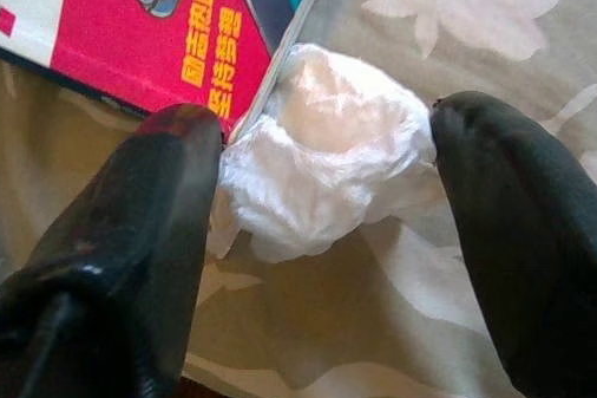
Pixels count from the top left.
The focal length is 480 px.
The white tissue near <338, 155> has a depth from the camera of 4 in.
Side to side, the width of the white tissue near <338, 155> is about 2 in.
From the viewpoint of this photo, the comic book near <153, 1> is 4 in away.
